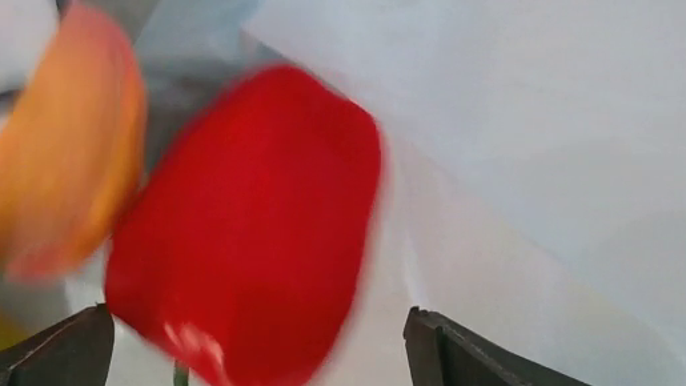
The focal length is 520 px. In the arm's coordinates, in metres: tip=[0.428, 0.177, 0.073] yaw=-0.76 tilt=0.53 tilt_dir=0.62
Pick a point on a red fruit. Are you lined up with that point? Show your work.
Red fruit: pixel (235, 266)
Spot straight below the gripper: (261, 323)
Offset right in the picture ≈ -0.007 m
Offset up in the picture ≈ 0.018 m
Picture right, in the arm's axes = (cos(yaw), sin(yaw)) = (cos(-0.76), sin(-0.76)) = (0.725, -0.689)
Picture up, in the arm's axes = (-sin(yaw), cos(yaw)) = (0.689, 0.725)
Move = offset right · picture right + offset up · picture up = -0.007 · (0.725, -0.689) + 0.018 · (0.689, 0.725) = (0.007, 0.018) m
Target = tip + move = (0.428, 0.177) + (0.007, 0.018) = (0.435, 0.195) m
Distance to move = √(0.007² + 0.018²) = 0.019 m
Lined up (within 0.02 m)? 0.019 < 0.02, so yes
